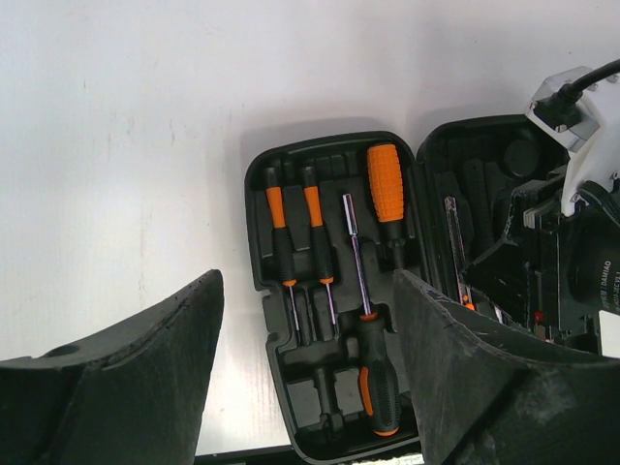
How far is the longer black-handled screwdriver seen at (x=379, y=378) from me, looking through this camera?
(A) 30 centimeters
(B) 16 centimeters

(A)

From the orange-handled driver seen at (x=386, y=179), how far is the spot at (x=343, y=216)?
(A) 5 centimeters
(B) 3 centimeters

(A)

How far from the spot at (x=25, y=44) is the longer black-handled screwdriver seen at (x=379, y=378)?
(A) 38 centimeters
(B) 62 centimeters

(A)

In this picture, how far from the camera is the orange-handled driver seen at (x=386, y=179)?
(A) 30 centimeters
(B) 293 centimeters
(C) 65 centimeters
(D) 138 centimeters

(A)

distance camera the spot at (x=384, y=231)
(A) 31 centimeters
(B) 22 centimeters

(A)

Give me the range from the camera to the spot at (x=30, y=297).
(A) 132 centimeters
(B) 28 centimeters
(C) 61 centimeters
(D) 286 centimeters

(B)

